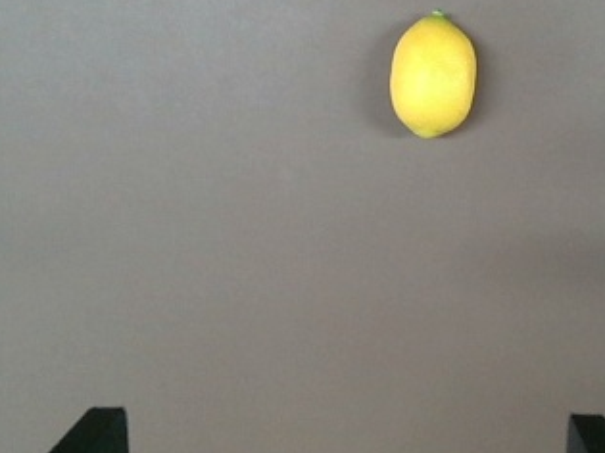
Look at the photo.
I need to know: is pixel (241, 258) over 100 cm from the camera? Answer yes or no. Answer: no
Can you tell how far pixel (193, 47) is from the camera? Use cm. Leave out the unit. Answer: 59.6
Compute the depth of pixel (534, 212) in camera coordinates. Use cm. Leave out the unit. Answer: 58.0
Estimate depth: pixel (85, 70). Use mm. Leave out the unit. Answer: 614
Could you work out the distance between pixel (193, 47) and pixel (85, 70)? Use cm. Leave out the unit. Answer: 9.0
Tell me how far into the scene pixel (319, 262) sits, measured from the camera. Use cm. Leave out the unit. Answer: 61.6
